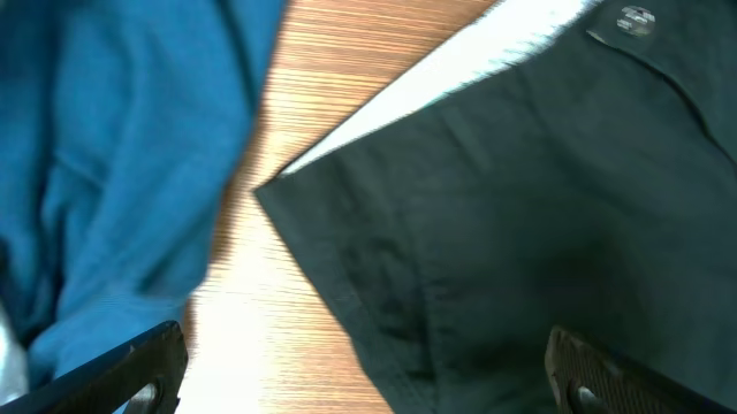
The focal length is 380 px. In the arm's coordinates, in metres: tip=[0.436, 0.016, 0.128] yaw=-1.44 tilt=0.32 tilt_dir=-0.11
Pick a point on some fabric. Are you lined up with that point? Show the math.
Fabric: pixel (523, 213)
Spot straight below the gripper: (351, 235)
Error right in the image: about 0.107 m
Error up in the image: about 0.012 m
Image right, in the arm's axes = (cos(yaw), sin(yaw)) = (cos(-1.44), sin(-1.44)) = (0.130, -0.991)
Image up, in the arm's axes = (-sin(yaw), cos(yaw)) = (0.991, 0.130)
Move = error right * image right + error up * image up = 0.107 * (0.130, -0.991) + 0.012 * (0.991, 0.130) = (0.026, -0.104) m
Target = tip + move = (0.436, 0.016) + (0.026, -0.104) = (0.462, -0.088) m
Distance to move = sqrt(0.026^2 + (-0.104)^2) = 0.107 m
Lined up (within 0.02 m)? 0.107 >= 0.02, so no
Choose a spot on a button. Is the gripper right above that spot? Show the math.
Button: pixel (636, 22)
Spot straight below the gripper: (351, 235)
Error right in the image: about 0.165 m
Error up in the image: about 0.126 m
Image right, in the arm's axes = (cos(yaw), sin(yaw)) = (cos(-1.44), sin(-1.44)) = (0.130, -0.991)
Image up, in the arm's axes = (-sin(yaw), cos(yaw)) = (0.991, 0.130)
Move = error right * image right + error up * image up = 0.165 * (0.130, -0.991) + 0.126 * (0.991, 0.130) = (0.146, -0.147) m
Target = tip + move = (0.436, 0.016) + (0.146, -0.147) = (0.582, -0.131) m
Distance to move = sqrt(0.146^2 + (-0.147)^2) = 0.207 m
Lined up (within 0.02 m)? 0.207 >= 0.02, so no
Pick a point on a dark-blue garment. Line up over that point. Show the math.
Dark-blue garment: pixel (134, 74)
Spot straight below the gripper: (351, 235)
Error right in the image: about -0.112 m
Error up in the image: about 0.086 m
Image right, in the arm's axes = (cos(yaw), sin(yaw)) = (cos(-1.44), sin(-1.44)) = (0.130, -0.991)
Image up, in the arm's axes = (-sin(yaw), cos(yaw)) = (0.991, 0.130)
Move = error right * image right + error up * image up = -0.112 * (0.130, -0.991) + 0.086 * (0.991, 0.130) = (0.071, 0.122) m
Target = tip + move = (0.436, 0.016) + (0.071, 0.122) = (0.507, 0.138) m
Distance to move = sqrt(0.071^2 + 0.122^2) = 0.141 m
Lined up to begin with (within 0.02 m)? 0.141 >= 0.02, so no
